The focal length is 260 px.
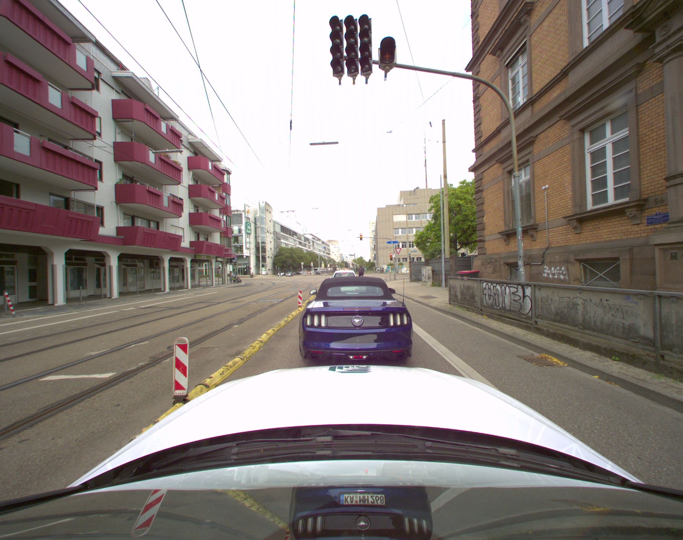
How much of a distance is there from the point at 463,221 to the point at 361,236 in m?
11.0

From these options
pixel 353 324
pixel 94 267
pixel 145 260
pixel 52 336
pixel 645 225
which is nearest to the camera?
pixel 353 324

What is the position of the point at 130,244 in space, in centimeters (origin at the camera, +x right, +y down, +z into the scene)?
(-1422, -154, 1681)

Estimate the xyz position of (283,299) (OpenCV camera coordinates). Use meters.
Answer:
(-3.38, 1.63, 13.85)

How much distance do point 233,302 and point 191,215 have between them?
54.4 ft

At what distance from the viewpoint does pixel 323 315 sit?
382cm

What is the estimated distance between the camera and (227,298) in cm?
1480

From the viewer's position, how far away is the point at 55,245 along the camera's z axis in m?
13.2

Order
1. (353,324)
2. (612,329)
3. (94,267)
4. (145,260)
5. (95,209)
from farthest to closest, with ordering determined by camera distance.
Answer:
1. (145,260)
2. (94,267)
3. (95,209)
4. (612,329)
5. (353,324)

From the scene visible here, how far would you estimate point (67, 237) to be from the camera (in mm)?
12600

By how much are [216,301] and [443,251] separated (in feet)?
44.6

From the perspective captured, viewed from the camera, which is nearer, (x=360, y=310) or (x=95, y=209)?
(x=360, y=310)

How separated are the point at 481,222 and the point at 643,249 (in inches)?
263

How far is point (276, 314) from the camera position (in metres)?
8.84

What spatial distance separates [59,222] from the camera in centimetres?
1213

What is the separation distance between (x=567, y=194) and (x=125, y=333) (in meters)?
13.0

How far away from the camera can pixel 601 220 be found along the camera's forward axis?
6.68 metres

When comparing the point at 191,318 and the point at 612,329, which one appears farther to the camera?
the point at 191,318

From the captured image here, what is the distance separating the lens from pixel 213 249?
89.4ft

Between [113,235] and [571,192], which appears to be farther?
[113,235]

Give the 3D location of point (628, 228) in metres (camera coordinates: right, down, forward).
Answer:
(6.71, -0.94, 6.06)

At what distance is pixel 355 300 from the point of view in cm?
414

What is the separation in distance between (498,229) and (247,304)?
11.8 metres
